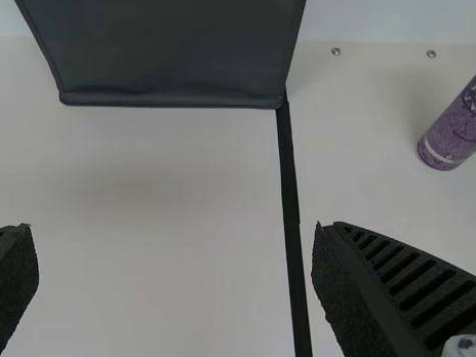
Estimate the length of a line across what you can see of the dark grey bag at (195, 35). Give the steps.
Physical span ≈ 29.2 cm
Edges: (34, 35), (296, 35)
Span in the image = 296 - 34 = 262 px
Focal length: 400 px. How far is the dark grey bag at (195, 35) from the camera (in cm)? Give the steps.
Distance from the camera = focal length × physical span / span in the image = 400 × 29.2 / 262 = 44.6 cm
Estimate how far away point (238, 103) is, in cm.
53.4
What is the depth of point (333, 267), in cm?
9.9
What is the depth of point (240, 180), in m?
0.49
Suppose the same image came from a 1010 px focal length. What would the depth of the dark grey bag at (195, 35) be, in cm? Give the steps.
Distance from the camera = focal length × physical span / span in the image = 1010 × 29.2 / 262 = 112.6 cm
